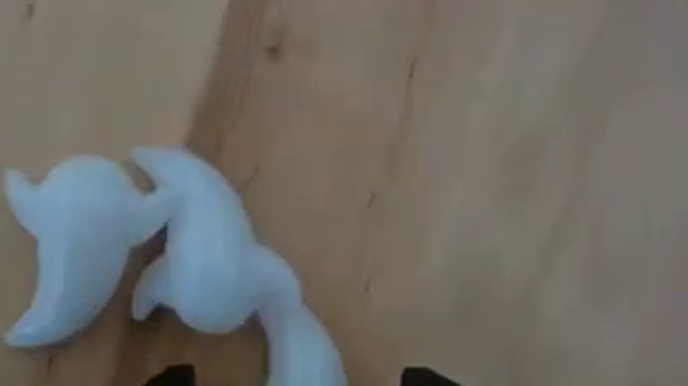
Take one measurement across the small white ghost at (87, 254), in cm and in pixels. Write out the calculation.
Physical size ~ 2.6 cm
Opposite edges: (87, 157), (87, 325)
Apparent size = 325 - 157 = 168 px
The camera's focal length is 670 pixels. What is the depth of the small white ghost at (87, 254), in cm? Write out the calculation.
Depth = focal length * physical size / apparent size = 670 * 2.6 / 168 = 10.4 cm
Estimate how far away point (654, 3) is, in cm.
12.6
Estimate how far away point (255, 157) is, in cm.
11.2
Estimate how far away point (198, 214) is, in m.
0.10
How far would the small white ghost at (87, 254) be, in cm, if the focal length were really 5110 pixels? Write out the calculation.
Depth = focal length * physical size / apparent size = 5110 * 2.6 / 168 = 79.1 cm
